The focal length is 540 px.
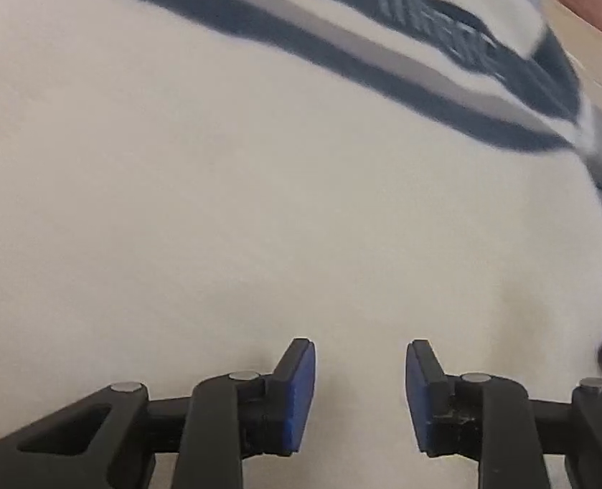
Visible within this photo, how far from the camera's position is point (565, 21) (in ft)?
2.513

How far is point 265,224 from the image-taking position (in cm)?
21.3

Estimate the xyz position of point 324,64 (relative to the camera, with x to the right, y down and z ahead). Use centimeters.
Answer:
(1.2, -10.0, 29.2)

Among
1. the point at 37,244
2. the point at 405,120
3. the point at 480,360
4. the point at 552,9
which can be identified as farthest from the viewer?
the point at 552,9

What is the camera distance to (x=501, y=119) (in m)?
0.373

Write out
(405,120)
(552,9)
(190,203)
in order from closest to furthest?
(190,203) → (405,120) → (552,9)

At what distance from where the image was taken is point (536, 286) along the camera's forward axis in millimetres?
269

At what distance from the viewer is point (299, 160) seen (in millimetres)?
243

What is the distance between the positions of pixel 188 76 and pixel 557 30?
71.6cm

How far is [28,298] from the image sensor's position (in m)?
0.151

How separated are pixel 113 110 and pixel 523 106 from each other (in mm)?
325

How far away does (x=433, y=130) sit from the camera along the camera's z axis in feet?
1.018

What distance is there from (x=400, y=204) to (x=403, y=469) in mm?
129

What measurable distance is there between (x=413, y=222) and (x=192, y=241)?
0.373ft

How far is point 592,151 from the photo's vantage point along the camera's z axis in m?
0.475

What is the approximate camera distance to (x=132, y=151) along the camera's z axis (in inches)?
7.80

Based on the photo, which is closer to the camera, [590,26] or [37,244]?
[37,244]

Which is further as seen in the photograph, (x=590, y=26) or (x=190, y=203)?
(x=590, y=26)

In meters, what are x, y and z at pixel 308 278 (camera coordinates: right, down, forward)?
(0.003, 0.013, 0.210)

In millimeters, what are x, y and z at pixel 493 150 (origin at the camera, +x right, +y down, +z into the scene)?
(120, -59, 326)

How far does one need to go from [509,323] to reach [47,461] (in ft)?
0.740

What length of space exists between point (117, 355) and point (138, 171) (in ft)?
0.233
